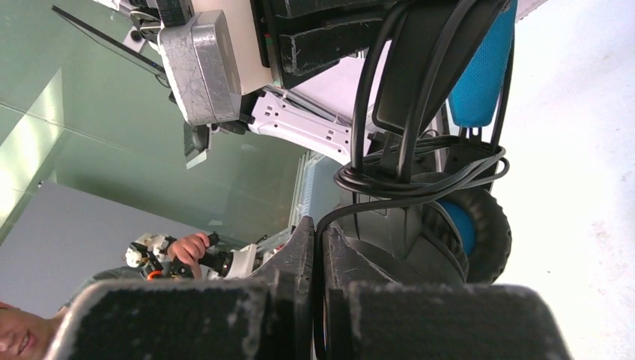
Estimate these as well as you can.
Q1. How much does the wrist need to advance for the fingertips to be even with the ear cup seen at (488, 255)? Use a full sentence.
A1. Counting only the direction the gripper points, the ear cup seen at (488, 255) is ahead of the jaw tips by 2.4 centimeters.

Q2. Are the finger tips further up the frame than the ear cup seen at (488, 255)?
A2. Yes.

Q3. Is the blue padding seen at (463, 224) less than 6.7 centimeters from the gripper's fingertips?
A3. No.

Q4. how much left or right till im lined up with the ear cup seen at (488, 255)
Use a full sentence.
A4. The side-to-side move that centers the gripper on the ear cup seen at (488, 255) is 12.2 centimeters to the right.

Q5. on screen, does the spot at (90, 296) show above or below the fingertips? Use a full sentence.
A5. In the image, the spot at (90, 296) is below the fingertips.

